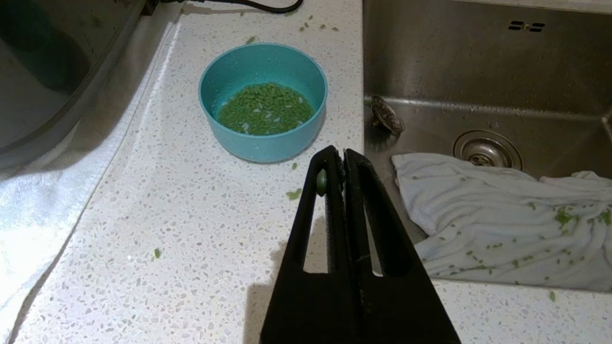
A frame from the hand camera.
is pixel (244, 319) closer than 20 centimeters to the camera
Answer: nope
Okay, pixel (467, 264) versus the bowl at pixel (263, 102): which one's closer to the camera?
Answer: the bowl at pixel (263, 102)
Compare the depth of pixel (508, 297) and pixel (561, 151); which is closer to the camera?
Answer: pixel (508, 297)
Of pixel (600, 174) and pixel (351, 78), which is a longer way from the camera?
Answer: pixel (600, 174)
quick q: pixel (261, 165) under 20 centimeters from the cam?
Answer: nope
